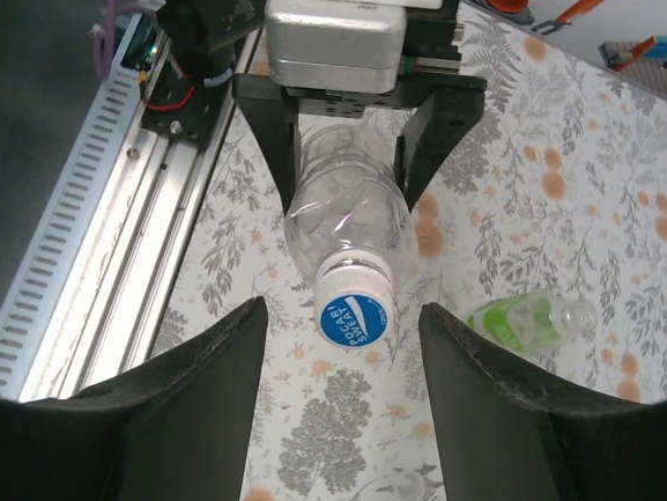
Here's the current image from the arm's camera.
Input: What's the camera depth reading for the point at (80,39)?
Output: Approximately 48.3 centimeters.
Input: What distance separates the point at (363,446) from the camera?
Output: Approximately 46.7 centimeters.
Input: What distance is there between the point at (499,287) and the point at (59,67)?
Output: Approximately 54.6 centimeters.
Input: is the point at (59,67) behind the point at (499,287) depth-wise
Write 1 for yes and 0 for no.
Output: 0
Input: What's the z-distance of the point at (97,270) from the camera?
Output: Approximately 43.8 centimeters.
Input: From this vantage point, how far off is the point at (557,53)?
Output: Approximately 68.0 centimeters.
Input: If you stretched a string from the point at (80,39) straight to the point at (557,53), how long would it be?
Output: Approximately 64.4 centimeters.
Input: Compute the depth of the point at (79,104) in camera coordinates.
Output: Approximately 46.8 centimeters.
